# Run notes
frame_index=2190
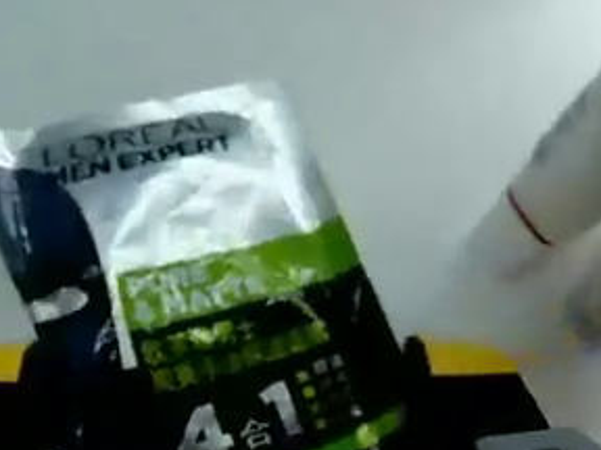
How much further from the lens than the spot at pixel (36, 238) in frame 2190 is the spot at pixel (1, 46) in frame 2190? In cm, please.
Approximately 3.5 cm
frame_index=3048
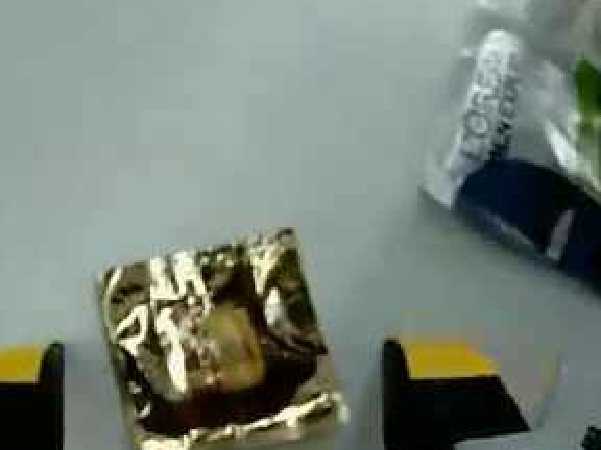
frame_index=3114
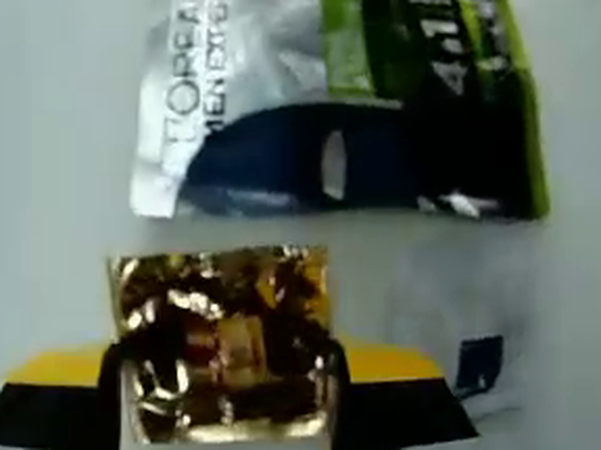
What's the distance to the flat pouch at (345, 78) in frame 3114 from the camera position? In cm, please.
Approximately 14.9 cm
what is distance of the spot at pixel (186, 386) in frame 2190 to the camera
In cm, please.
Approximately 11.4 cm
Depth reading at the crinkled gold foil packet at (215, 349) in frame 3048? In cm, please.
Approximately 12.3 cm
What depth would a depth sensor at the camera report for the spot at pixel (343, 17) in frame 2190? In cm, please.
Approximately 19.2 cm
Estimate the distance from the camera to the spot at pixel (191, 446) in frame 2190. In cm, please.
Approximately 10.7 cm
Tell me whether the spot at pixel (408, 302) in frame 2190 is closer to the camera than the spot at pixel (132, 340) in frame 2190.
No
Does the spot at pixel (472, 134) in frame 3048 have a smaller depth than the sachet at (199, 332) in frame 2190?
No
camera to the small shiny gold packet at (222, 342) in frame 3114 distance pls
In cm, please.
Approximately 12.1 cm
